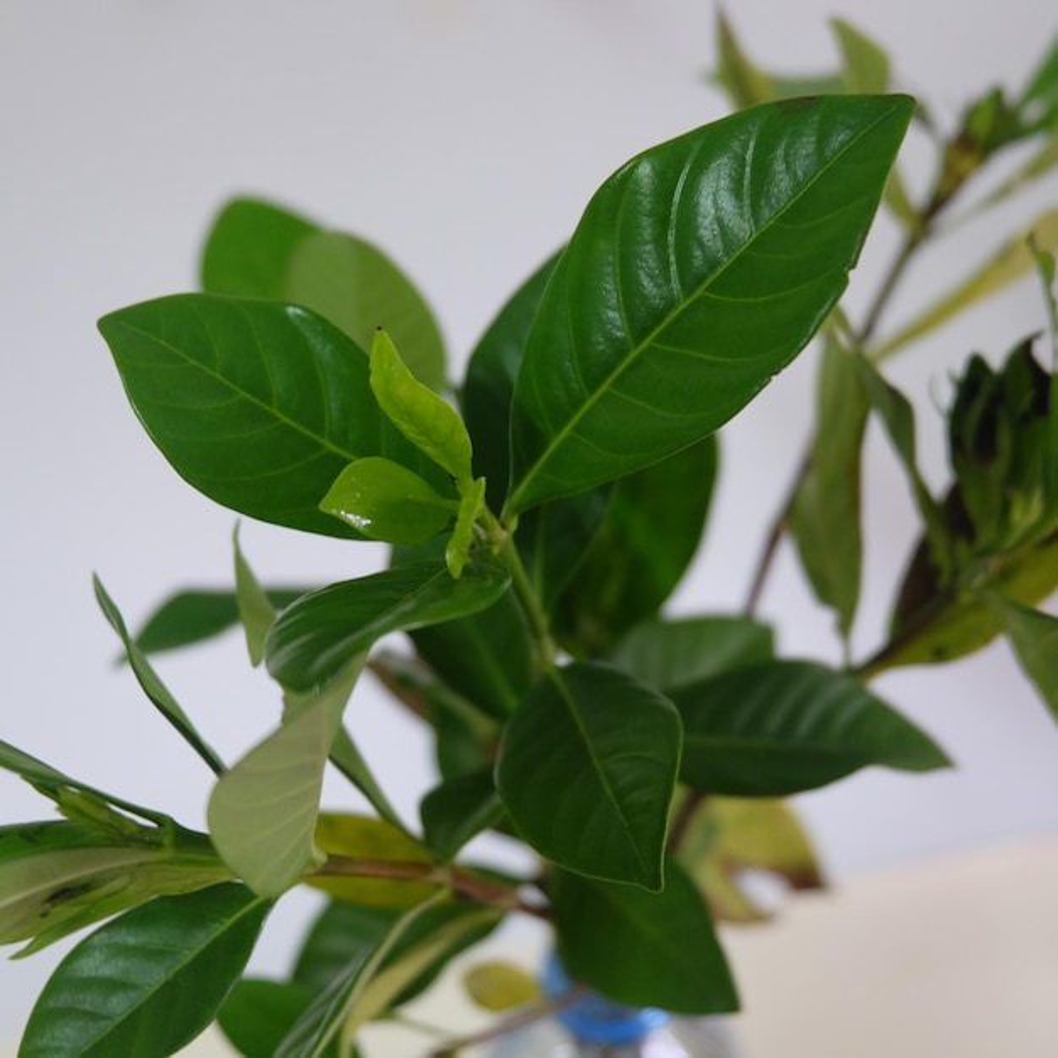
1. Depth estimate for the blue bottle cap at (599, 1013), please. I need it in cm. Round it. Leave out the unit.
47
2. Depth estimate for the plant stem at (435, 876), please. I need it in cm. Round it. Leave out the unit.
36
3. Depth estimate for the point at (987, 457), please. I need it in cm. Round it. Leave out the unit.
35
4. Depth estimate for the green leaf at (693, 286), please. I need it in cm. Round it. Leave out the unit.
29
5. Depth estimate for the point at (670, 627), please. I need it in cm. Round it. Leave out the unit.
42
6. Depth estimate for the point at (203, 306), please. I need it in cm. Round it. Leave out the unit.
30
